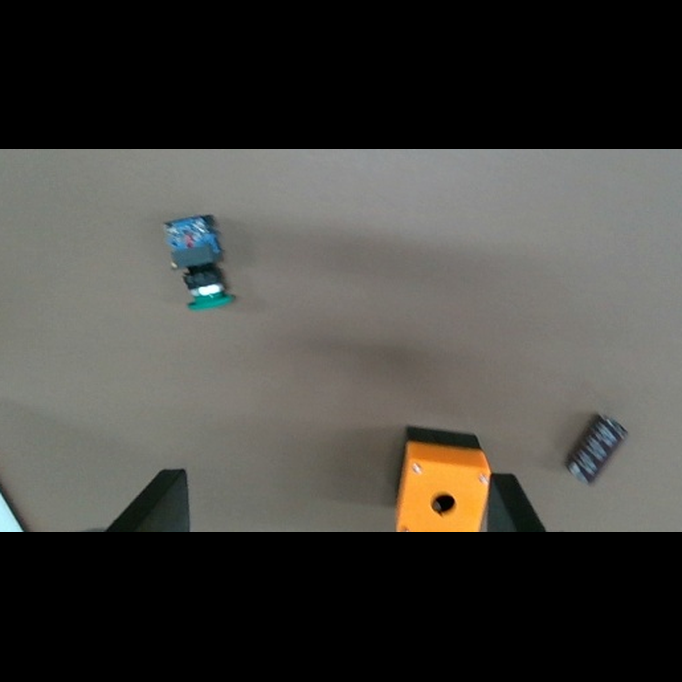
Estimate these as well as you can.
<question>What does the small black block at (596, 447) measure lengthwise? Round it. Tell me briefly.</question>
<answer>It's about 6 centimetres long.</answer>
